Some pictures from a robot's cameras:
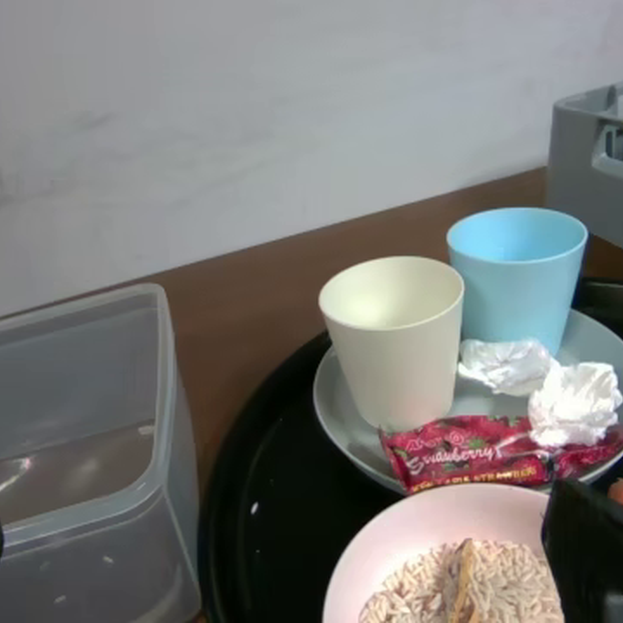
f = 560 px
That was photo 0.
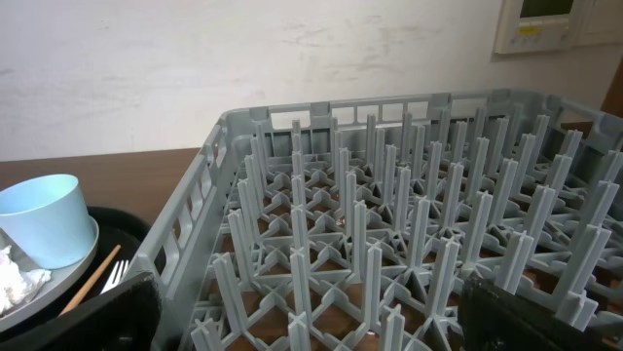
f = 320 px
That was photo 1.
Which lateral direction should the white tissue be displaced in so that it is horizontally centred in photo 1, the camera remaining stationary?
right
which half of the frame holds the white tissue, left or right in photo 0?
right
